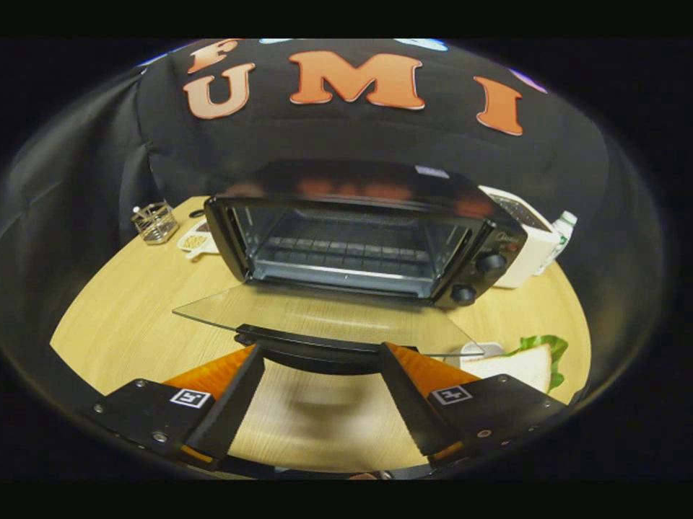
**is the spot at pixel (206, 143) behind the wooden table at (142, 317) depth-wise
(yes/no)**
yes

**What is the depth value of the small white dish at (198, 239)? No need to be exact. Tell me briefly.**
0.47 m.

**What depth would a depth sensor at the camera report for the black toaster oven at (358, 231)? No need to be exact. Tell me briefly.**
It's about 0.42 m away.

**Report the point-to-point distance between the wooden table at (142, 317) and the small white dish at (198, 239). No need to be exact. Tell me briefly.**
Best guess: 0.25 m.

